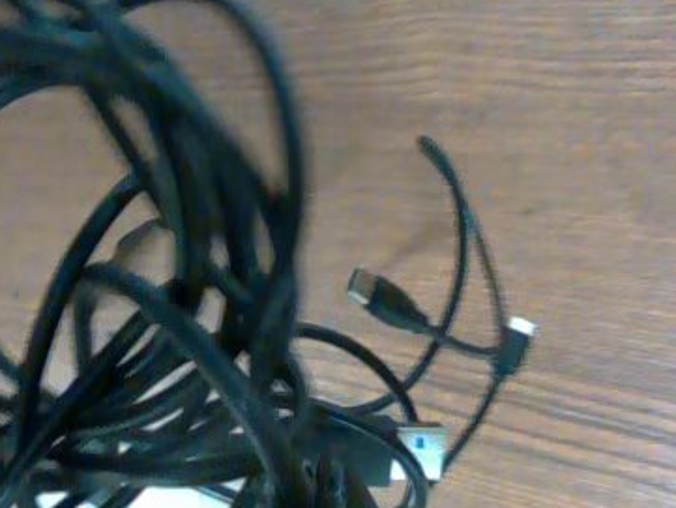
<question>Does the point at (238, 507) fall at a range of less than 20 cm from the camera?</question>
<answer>yes</answer>
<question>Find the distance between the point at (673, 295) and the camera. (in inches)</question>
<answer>10.3</answer>
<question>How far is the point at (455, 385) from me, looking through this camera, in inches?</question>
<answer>11.6</answer>
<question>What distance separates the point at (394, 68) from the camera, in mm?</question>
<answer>321</answer>
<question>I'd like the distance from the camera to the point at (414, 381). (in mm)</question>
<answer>301</answer>
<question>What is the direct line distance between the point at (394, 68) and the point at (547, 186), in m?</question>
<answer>0.101</answer>
